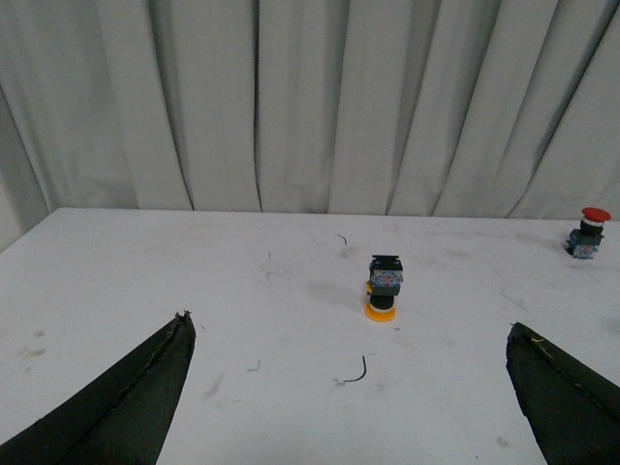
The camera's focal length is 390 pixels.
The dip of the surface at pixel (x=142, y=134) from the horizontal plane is 82 degrees.
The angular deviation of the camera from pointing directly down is 60 degrees.
